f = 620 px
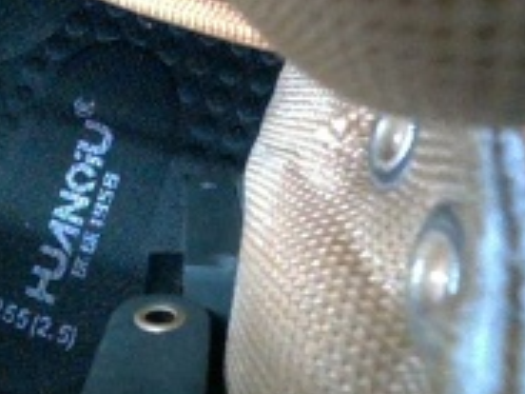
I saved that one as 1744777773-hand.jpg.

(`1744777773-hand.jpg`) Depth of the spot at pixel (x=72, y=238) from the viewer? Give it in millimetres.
The spot at pixel (x=72, y=238) sits about 140 mm away.
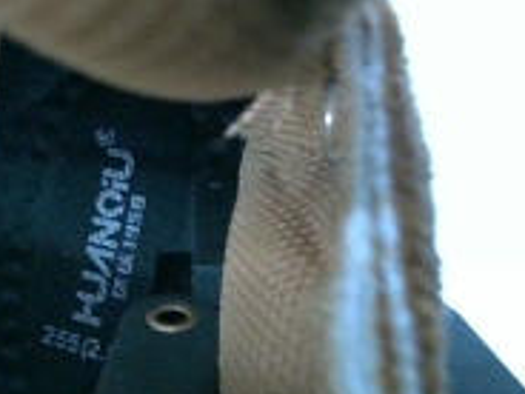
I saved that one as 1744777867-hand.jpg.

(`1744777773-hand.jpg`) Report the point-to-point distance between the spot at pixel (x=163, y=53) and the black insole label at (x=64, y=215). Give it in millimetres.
Roughly 44 mm in a straight line.
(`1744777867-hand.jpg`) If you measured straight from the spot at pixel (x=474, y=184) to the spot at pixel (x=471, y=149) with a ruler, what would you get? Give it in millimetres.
Straight line: 11 mm.
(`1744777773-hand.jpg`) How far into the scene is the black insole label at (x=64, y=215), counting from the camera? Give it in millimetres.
It's roughly 139 mm from the lens.
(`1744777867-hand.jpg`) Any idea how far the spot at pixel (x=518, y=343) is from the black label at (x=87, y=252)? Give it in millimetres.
Best guess: 143 mm.
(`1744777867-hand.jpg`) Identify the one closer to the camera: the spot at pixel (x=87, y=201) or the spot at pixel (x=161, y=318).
The spot at pixel (x=161, y=318), it seems.
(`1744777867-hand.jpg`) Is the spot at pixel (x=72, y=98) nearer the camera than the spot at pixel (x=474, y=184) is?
Yep
